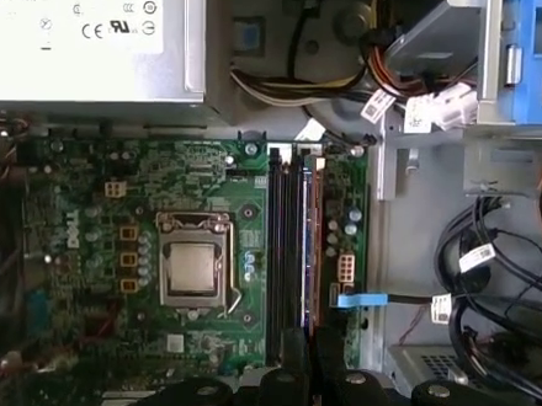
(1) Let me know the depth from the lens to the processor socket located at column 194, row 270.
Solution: 0.334 m
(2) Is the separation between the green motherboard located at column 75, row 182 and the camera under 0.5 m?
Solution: yes
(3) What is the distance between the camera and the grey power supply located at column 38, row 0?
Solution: 0.185 m
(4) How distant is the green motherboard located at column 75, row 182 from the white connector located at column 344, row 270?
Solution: 0.193 m
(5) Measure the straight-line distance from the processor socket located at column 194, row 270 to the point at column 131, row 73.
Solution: 0.175 m
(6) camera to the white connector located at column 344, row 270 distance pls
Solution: 0.329 m
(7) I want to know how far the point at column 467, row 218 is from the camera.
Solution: 0.342 m
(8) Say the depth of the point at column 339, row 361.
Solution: 0.134 m
